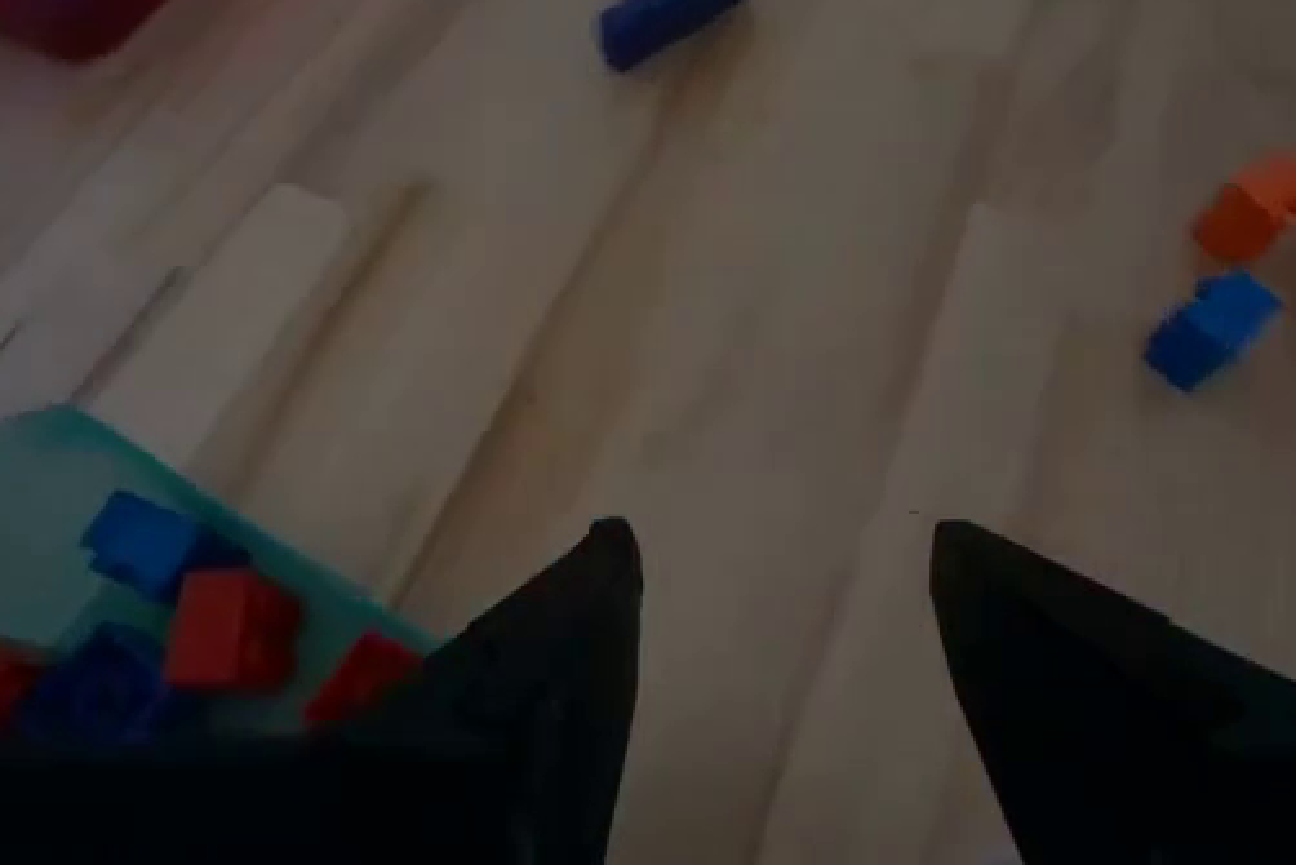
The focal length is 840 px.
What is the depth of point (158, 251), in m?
0.328
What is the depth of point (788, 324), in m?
0.322
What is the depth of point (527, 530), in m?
0.285
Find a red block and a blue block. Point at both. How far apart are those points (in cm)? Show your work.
Red block: pixel (238, 615), depth ≈ 23.8 cm
Blue block: pixel (148, 540), depth ≈ 24.6 cm
Gap in the image plane ≈ 3.8 cm
Depth gap = 24.6 − 23.8 = 0.8 cm
Straight-line distance = √(gap in the image plane² + depth gap²) = √(3.8² + 0.8²) = 3.9 cm
